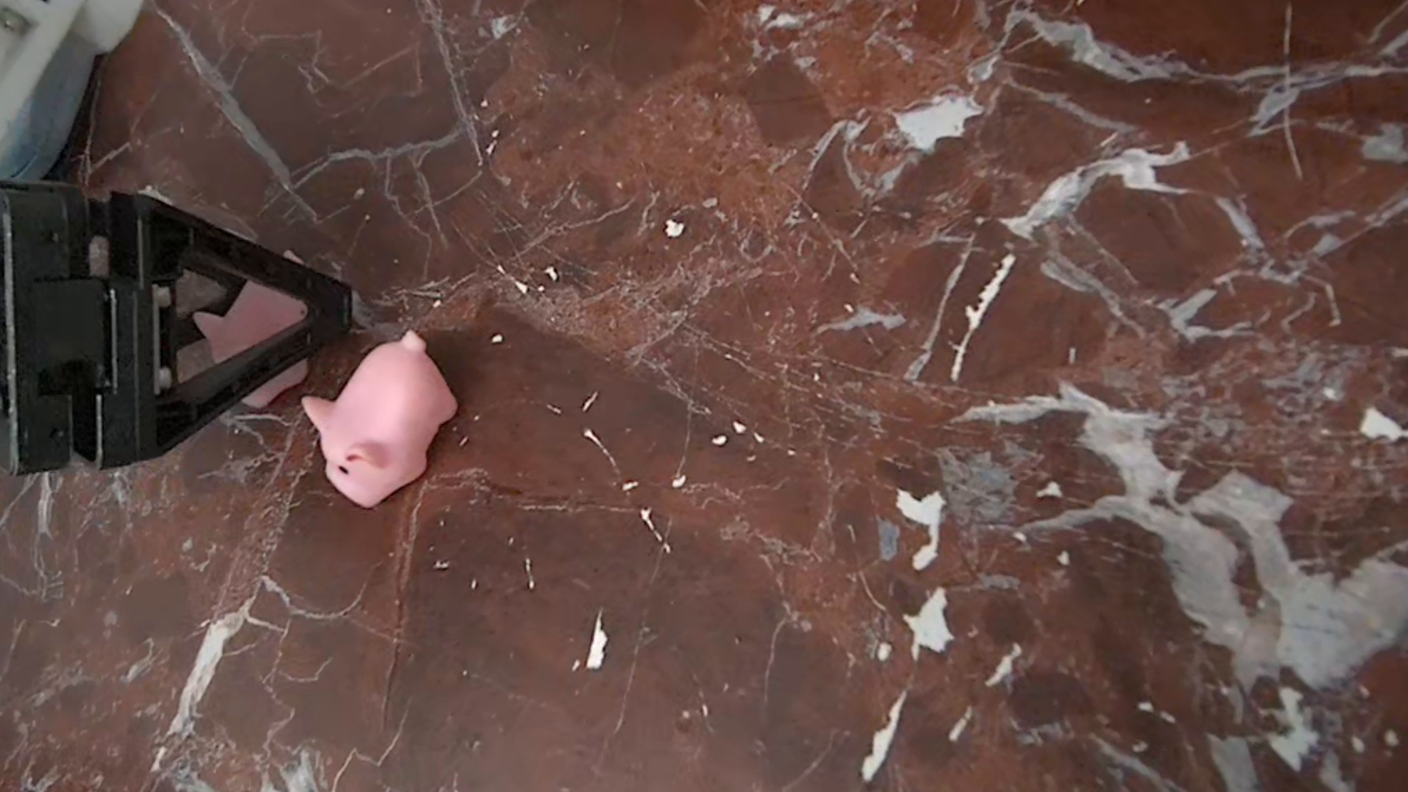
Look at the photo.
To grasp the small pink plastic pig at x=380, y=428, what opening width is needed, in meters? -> roughly 0.039 metres
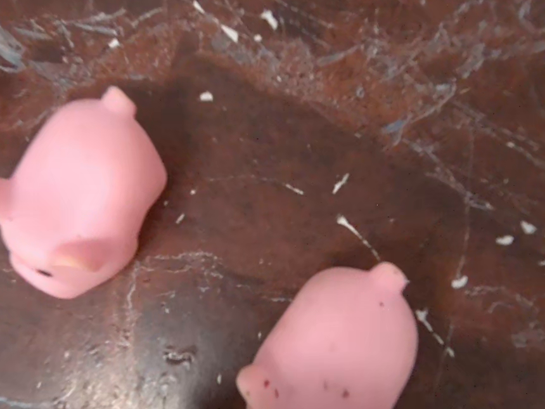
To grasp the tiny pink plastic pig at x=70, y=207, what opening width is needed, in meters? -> roughly 0.039 metres
